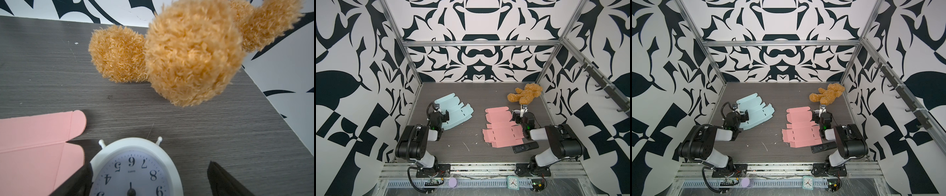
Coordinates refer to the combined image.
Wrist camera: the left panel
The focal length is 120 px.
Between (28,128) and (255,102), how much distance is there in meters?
0.36

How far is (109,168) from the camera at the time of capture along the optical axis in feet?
0.33

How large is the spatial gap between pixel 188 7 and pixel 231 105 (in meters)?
0.20

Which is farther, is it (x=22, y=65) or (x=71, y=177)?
(x=22, y=65)

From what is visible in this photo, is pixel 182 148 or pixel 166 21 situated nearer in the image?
pixel 166 21

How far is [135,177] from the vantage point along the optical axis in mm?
100

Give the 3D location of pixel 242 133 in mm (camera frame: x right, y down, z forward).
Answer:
(131, 52, 188)

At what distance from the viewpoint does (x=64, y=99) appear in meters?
0.18

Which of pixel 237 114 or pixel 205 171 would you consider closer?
pixel 205 171

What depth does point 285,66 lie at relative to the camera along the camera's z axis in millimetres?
280

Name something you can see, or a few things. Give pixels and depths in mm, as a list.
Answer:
- white clock (136, 176): 101 mm

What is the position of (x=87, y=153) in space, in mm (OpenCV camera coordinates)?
(-84, 62, 137)

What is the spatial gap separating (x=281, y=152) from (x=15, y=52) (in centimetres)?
49.5

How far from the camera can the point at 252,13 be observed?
16.2 cm

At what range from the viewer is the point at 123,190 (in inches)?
3.74

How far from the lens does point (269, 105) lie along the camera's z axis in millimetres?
237

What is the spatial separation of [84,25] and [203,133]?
1.287ft

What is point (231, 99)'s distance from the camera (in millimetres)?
232
